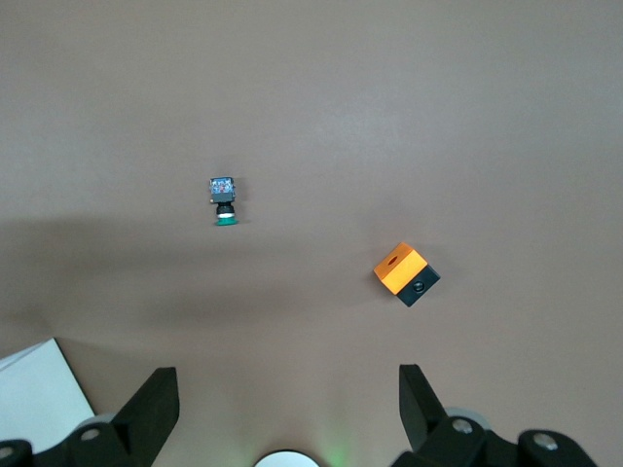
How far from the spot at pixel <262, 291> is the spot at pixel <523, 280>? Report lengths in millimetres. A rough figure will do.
Approx. 472 mm
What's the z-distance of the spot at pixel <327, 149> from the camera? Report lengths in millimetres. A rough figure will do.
Approx. 635 mm
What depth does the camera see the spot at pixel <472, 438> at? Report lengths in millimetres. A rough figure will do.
Approx. 100 mm
